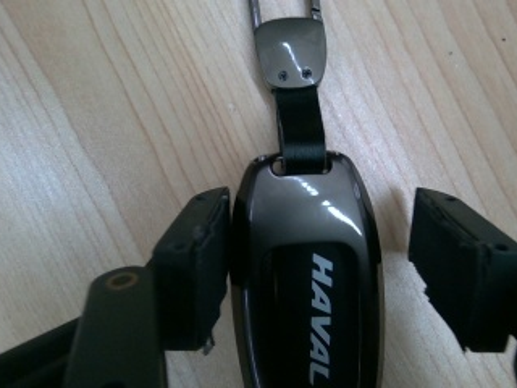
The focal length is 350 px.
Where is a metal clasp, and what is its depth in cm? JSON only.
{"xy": [291, 36], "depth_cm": 10.0}
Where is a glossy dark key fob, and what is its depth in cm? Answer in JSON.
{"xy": [306, 267], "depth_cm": 7.9}
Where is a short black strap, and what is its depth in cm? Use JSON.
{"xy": [301, 123], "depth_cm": 8.4}
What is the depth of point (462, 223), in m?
0.07
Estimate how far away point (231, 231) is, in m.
0.08
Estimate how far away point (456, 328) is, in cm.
7.3
